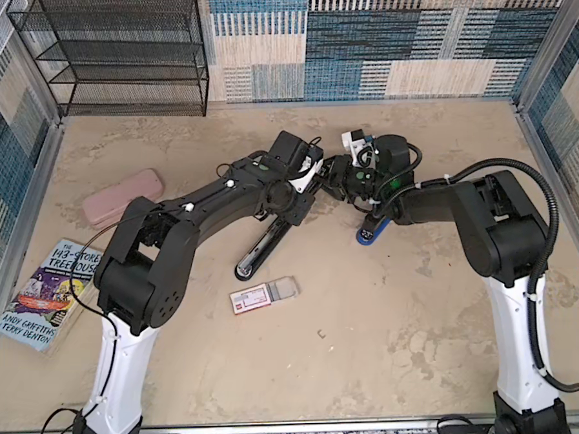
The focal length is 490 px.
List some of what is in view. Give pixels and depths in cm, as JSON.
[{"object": "red white staple box", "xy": [254, 297], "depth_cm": 90.5}, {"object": "black mesh shelf rack", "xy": [107, 42], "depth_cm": 112.5}]
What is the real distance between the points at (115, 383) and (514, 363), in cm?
51.3
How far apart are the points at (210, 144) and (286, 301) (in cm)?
42.7
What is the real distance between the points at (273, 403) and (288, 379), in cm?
4.6
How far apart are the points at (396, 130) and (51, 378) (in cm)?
89.4
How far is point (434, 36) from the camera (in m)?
1.154
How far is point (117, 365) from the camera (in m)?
0.587
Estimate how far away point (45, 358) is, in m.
0.835
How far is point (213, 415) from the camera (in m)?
0.789
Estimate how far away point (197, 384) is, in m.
0.821
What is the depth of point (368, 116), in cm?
123.1
